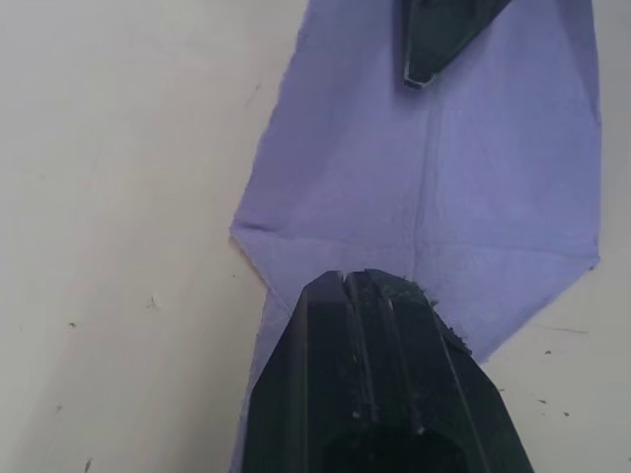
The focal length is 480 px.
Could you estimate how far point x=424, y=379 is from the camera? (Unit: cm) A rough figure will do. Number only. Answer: 6
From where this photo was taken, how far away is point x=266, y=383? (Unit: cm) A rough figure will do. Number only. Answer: 7
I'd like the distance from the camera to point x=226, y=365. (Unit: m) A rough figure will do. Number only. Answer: 0.10
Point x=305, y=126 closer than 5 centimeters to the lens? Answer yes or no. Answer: No
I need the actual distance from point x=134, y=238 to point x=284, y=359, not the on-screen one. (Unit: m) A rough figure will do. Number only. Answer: 0.07
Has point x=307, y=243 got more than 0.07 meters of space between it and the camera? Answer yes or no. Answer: Yes
